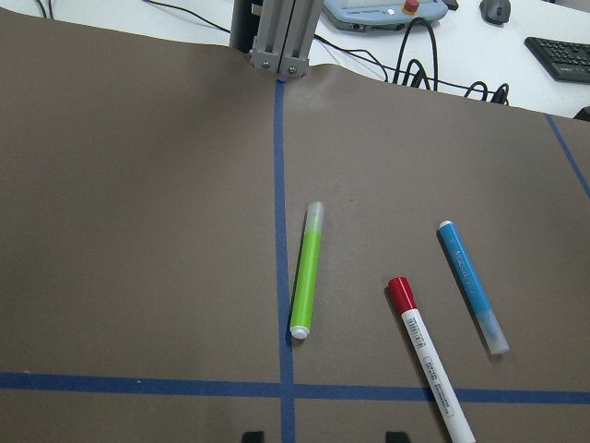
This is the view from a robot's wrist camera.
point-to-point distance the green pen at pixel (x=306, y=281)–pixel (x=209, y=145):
7 in
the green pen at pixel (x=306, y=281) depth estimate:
14 in
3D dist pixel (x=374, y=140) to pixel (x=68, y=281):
14 in
